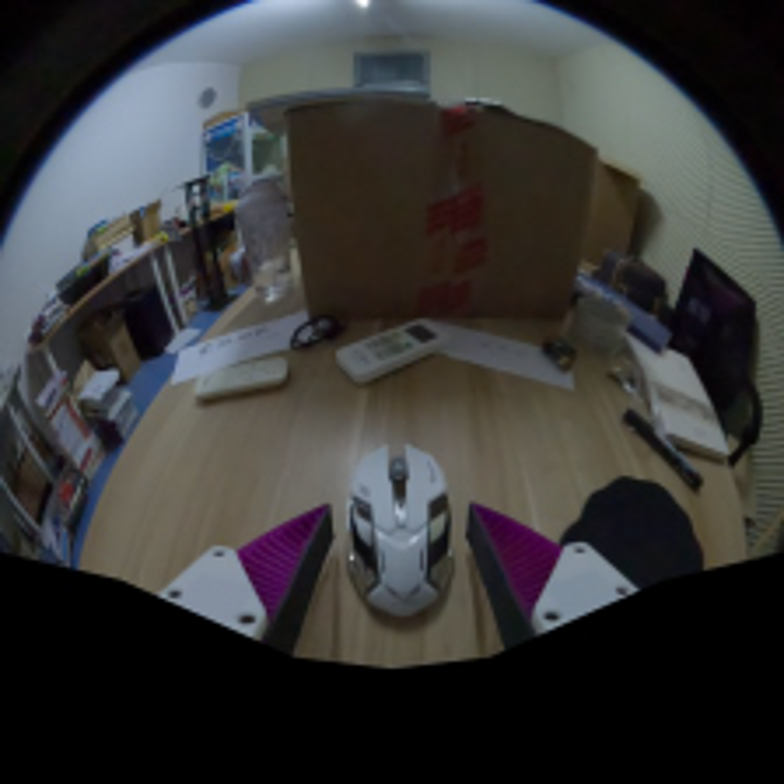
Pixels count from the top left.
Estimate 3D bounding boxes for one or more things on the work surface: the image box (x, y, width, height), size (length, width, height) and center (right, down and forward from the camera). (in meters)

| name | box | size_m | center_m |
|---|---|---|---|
| white computer mouse | [346, 444, 109, 172] | [0.118, 0.066, 0.041] | [0.004, 0.089, 0.187] |

